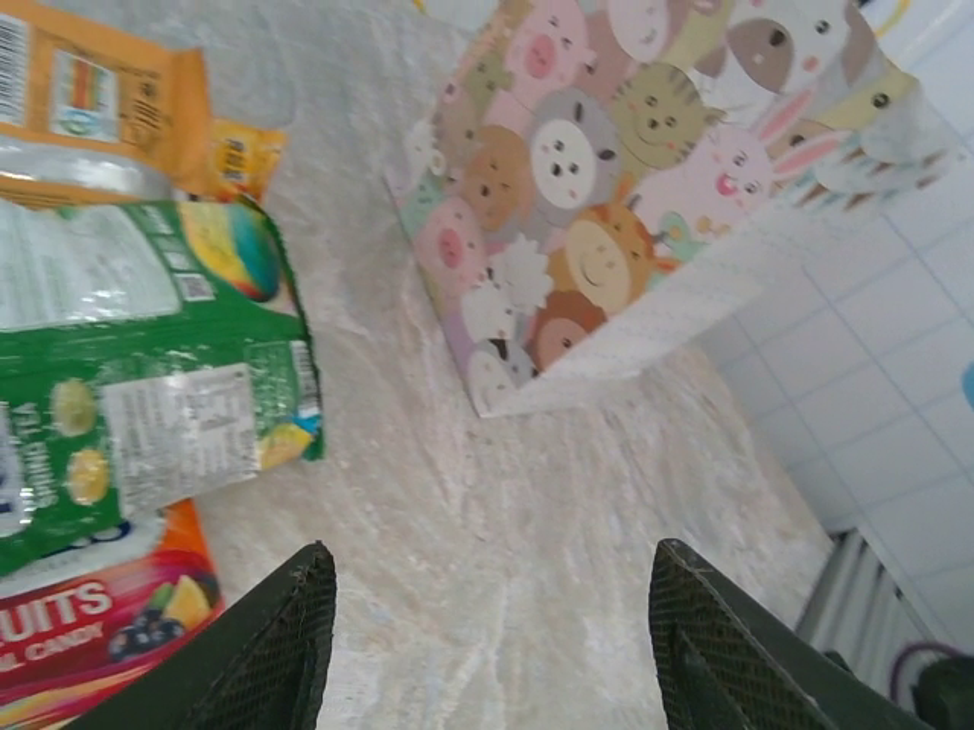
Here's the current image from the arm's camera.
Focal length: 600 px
[request] Would the hand remain short of the green packet following a 9 cm forward move along its axis? Write 1 for yes and 0 for no.
[reply] 1
[request] Where does the green packet sit laterally compared with the fingertips? Use centimetres. Leave out the unit. Positive means right.
[reply] -12.2
